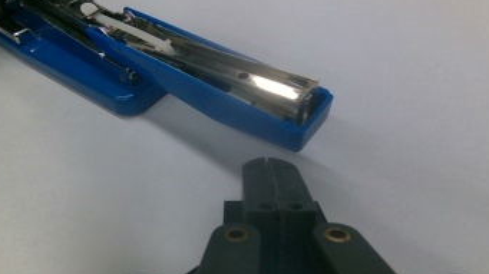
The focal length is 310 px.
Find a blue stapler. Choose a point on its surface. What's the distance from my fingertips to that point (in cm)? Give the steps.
Where the fingertips would meet: at (263, 182), depth ~ 11.2 cm
Blue stapler: at (122, 56), depth ~ 14.1 cm
Forward = object depth - fingertip depth = 14.1 - 11.2 = 2.9 cm
Right of the fingertips ~ -6.2 cm
Down from the fingertips ~ -5.5 cm
Total distance = sqrt(forward**2 + right**2 + down**2) = sqrt(2.9**2 + (-6.2)**2 + (-5.5)**2) = 8.8 cm
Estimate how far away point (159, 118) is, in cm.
15.3
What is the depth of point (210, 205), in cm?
12.5
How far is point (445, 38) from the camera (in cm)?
18.9
